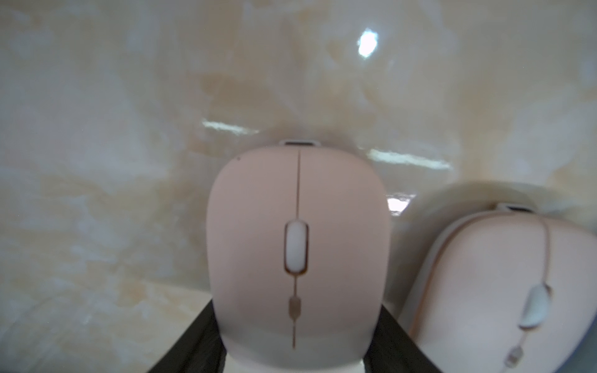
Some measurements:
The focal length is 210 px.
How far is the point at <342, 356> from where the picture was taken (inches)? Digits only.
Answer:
2.8
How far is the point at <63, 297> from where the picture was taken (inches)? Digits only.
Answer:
4.1
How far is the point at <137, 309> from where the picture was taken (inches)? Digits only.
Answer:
4.2
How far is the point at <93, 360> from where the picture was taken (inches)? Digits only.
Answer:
5.1
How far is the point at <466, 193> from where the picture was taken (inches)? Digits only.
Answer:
2.9
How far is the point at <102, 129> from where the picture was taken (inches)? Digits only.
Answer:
2.7
